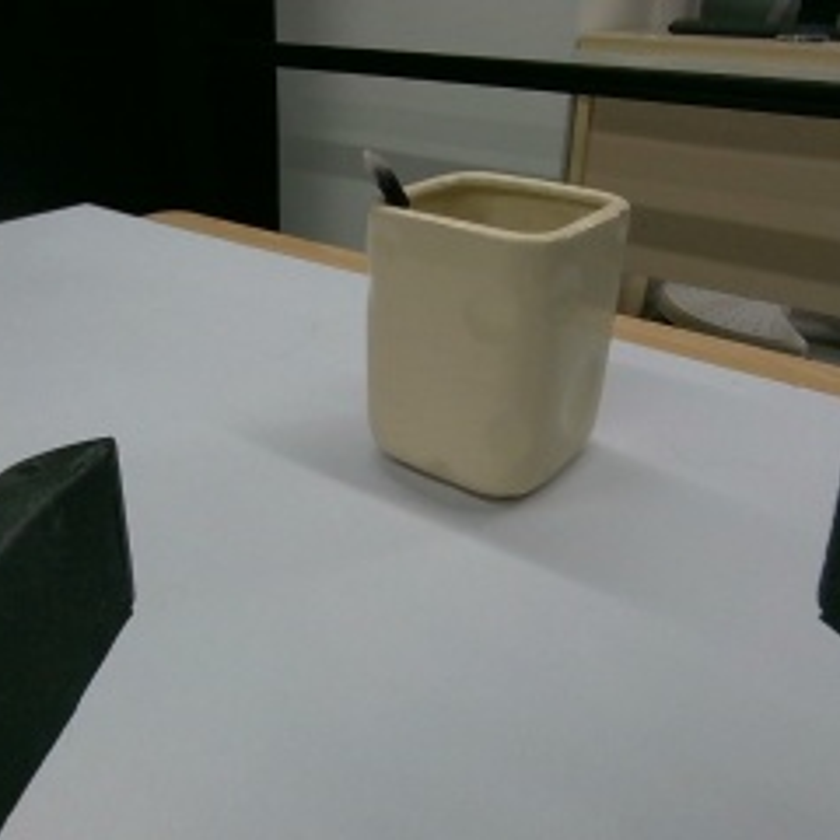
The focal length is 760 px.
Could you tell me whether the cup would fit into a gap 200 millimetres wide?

Yes

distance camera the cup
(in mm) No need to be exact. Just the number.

260

